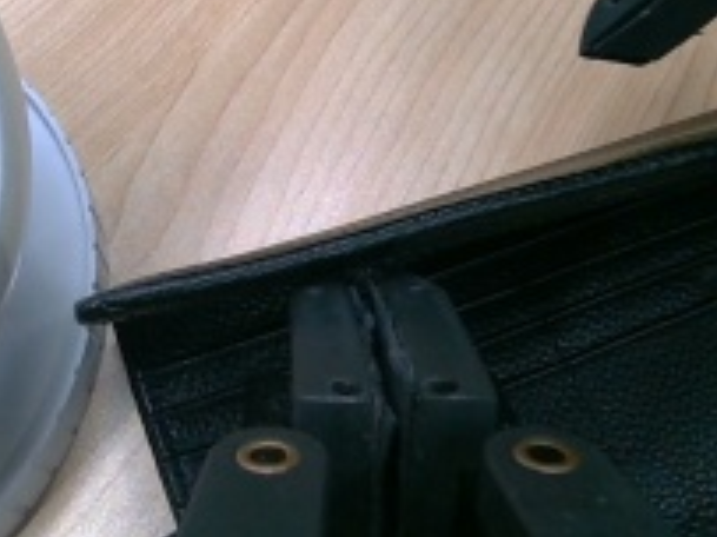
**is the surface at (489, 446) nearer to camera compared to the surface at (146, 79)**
yes

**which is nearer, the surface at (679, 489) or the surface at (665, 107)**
the surface at (679, 489)

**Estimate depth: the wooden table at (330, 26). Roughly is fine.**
0.23 m

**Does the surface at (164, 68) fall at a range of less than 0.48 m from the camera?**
yes

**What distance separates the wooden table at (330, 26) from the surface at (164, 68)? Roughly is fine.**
0.05 m

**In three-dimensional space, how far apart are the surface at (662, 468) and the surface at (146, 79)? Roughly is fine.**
0.16 m

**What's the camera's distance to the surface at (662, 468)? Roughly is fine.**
0.18 m

